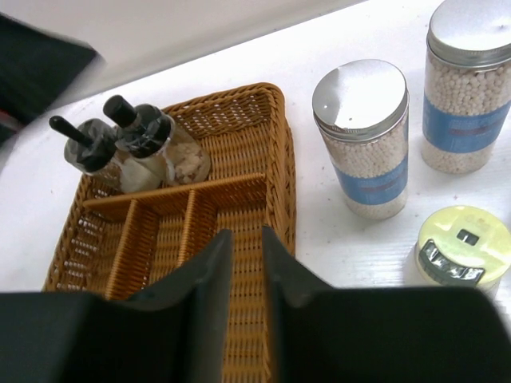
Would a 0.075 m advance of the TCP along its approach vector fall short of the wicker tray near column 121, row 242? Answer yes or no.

Yes

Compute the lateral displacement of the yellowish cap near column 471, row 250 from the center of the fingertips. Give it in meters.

0.123 m right

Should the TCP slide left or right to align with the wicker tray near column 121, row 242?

Left

